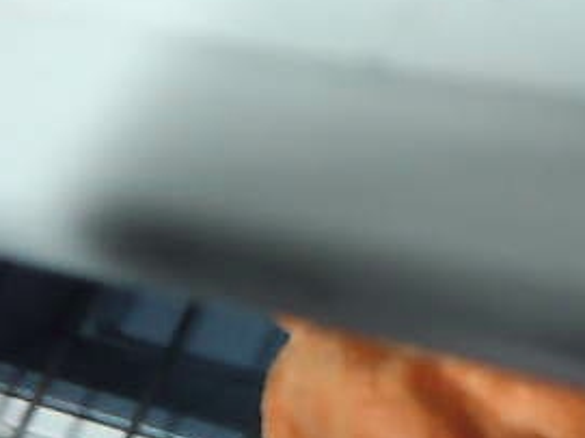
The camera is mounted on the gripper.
- the spot at pixel <348, 376> depth value: 0.09 m
- the spot at pixel <422, 303> depth value: 0.08 m
- viewer distance to the spot at pixel <322, 1>: 0.07 m
- direct distance the spot at pixel <348, 376>–the spot at pixel <339, 111>: 0.03 m
